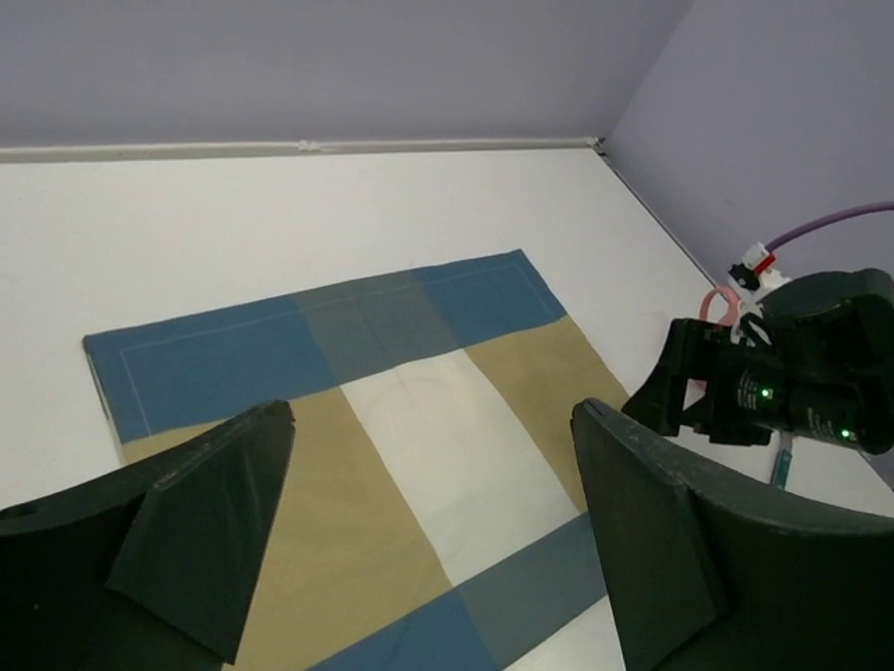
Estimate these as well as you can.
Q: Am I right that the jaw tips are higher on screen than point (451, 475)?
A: yes
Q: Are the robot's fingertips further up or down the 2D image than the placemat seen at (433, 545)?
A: up
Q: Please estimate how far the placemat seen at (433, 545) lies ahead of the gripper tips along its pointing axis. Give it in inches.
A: around 2.6 inches
